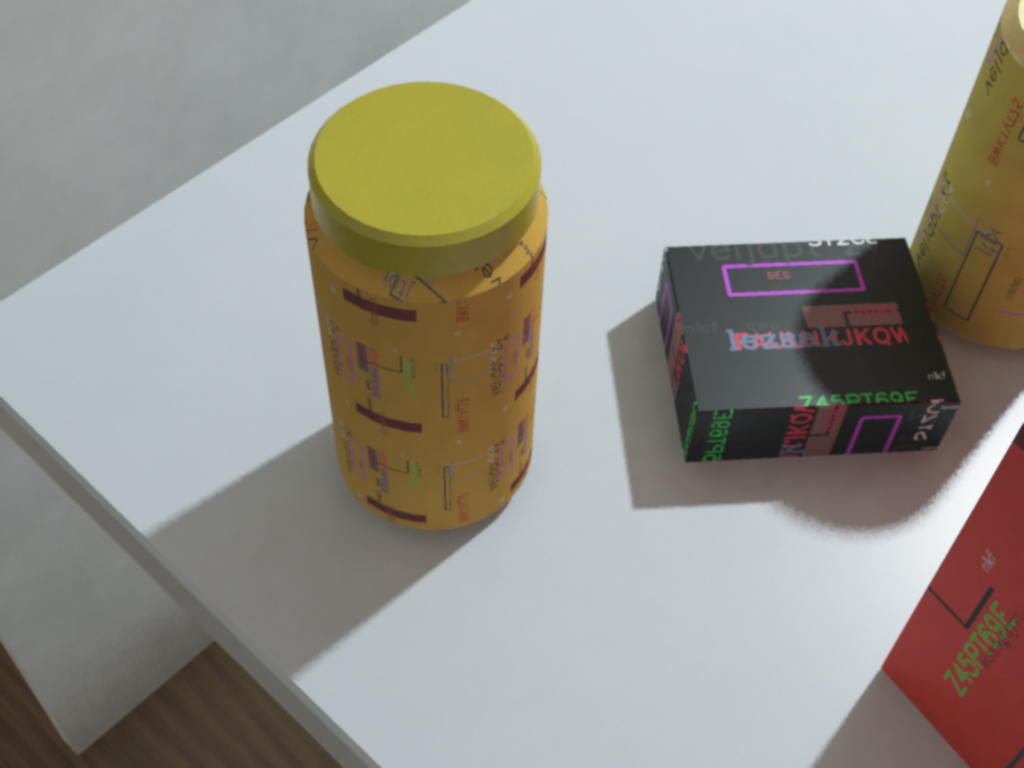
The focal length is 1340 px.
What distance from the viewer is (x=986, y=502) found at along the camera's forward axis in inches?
13.04

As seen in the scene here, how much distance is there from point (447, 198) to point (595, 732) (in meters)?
0.17

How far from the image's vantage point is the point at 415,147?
345mm

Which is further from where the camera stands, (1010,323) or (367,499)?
(1010,323)

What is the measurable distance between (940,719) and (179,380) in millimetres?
274

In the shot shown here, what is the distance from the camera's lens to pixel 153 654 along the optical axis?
1.08 meters

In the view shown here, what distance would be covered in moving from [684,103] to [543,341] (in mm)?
143

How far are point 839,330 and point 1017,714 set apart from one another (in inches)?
5.69

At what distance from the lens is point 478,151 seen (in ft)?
1.13

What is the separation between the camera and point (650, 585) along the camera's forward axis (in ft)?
1.41

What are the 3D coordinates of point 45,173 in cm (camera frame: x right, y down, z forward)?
(-24.3, -11.0, 69.7)

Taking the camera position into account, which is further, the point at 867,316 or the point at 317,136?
the point at 867,316

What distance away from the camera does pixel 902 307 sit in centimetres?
46.1

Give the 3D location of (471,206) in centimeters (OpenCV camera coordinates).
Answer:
(-1.0, -4.4, 33.3)

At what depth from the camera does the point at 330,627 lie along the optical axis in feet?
1.37

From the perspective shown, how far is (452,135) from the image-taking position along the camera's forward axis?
348 millimetres
